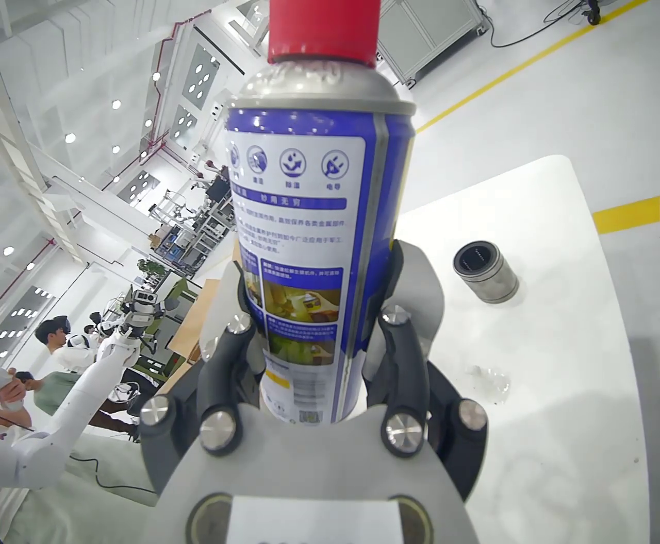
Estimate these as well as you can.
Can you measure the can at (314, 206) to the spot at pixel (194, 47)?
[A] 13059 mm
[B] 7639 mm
B
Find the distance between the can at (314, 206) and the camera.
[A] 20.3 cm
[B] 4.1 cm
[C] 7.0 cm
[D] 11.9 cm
C
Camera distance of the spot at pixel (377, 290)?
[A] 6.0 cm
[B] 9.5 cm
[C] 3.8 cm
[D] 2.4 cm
B
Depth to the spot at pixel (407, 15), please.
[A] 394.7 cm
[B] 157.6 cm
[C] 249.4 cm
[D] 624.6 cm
C
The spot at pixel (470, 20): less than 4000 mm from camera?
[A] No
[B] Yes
B
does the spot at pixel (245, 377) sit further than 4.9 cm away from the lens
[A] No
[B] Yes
B
